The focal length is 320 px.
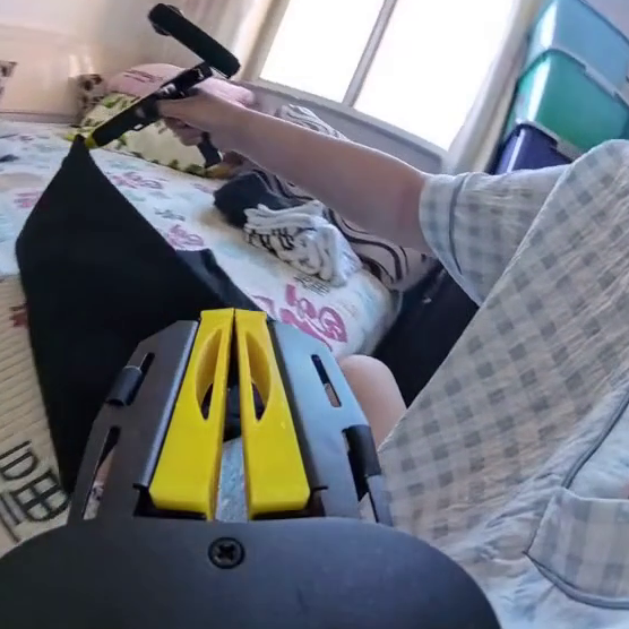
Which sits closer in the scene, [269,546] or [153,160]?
[269,546]

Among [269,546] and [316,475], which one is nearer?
[269,546]

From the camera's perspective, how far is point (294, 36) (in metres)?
1.764

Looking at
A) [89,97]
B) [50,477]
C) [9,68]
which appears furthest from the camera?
[89,97]

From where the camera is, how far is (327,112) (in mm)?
1720

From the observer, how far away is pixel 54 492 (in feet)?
0.641

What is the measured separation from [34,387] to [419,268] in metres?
1.175

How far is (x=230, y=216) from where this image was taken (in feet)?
3.190

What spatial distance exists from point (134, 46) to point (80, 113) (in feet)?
2.431

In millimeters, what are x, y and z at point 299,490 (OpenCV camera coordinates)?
(-2, 39, 64)

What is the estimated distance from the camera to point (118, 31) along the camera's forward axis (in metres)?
1.452

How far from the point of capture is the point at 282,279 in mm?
795

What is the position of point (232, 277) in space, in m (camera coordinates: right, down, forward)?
(-0.181, -0.082, 0.689)

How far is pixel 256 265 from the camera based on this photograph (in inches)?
31.35

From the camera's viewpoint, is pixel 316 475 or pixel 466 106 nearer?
pixel 316 475

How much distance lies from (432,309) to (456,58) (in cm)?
159.2

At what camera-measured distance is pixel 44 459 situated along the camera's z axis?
210mm

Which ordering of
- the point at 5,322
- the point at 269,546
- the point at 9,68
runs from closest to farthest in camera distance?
the point at 269,546
the point at 5,322
the point at 9,68

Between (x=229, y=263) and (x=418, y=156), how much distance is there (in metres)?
1.389

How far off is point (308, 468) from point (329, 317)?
682 millimetres

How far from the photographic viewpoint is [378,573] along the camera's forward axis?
47 mm

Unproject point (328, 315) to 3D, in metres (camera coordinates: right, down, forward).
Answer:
(0.034, 0.002, 0.758)

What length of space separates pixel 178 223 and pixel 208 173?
2.542 ft
